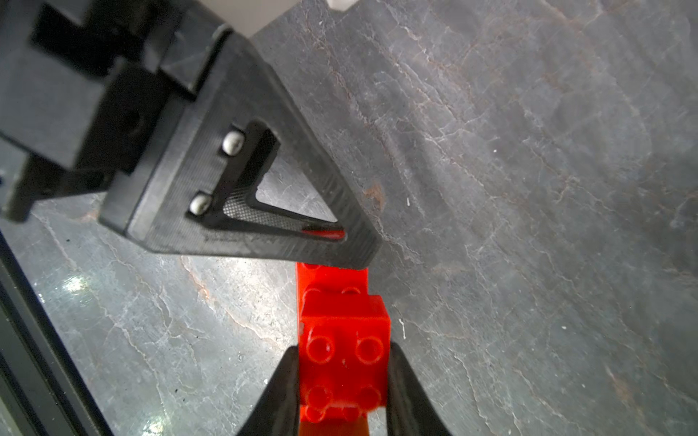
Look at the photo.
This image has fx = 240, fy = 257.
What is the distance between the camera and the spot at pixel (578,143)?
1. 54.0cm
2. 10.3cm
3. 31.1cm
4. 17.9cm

4.

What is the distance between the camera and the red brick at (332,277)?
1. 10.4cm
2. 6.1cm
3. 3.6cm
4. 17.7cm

1.

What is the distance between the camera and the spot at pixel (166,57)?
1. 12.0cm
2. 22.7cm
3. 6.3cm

3.

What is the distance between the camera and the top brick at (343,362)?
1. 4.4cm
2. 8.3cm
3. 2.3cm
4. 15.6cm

2.

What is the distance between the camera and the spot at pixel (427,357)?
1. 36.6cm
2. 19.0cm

2.

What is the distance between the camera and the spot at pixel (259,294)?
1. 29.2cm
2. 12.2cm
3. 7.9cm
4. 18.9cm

4.

